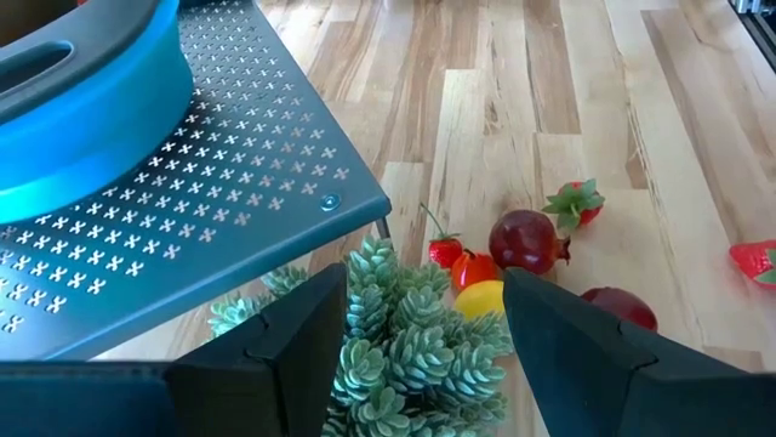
1. On screen, must the yellow lemon move down or up to reach the strawberry at (577,202)?
up
2. Say left or right: where is the dark red pomegranate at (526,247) relative to the gripper in the picture?
right
3. Does steering the gripper right carry it toward the yellow lemon? (yes/no)
yes
4. In terms of horizontal position, is the gripper to the right of the strawberry at (577,202)? (yes/no)
no
